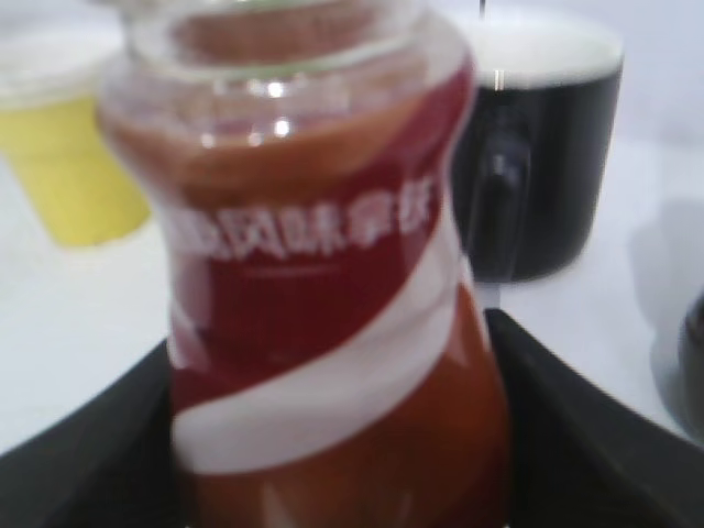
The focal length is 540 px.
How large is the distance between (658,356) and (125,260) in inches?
8.26

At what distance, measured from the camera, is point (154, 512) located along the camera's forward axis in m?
0.09

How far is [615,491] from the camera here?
0.06 meters

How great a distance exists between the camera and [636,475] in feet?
0.21

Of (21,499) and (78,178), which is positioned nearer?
(21,499)

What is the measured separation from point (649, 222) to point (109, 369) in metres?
0.22

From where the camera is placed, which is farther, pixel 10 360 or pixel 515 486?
pixel 10 360

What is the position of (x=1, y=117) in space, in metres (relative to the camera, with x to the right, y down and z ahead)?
(-0.127, -0.046, 0.196)

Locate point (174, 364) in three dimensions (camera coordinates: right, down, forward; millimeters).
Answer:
(-32, 21, 97)

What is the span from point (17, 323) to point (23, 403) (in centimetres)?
4.3

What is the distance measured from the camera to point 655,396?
16.0 cm

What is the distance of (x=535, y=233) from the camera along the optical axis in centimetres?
19.9

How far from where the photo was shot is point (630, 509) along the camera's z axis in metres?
0.06

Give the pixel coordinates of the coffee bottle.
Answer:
(329, 287)

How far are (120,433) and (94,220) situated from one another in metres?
0.19

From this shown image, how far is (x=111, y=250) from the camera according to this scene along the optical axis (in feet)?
0.81

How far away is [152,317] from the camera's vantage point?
0.683 feet

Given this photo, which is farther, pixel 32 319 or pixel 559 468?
pixel 32 319
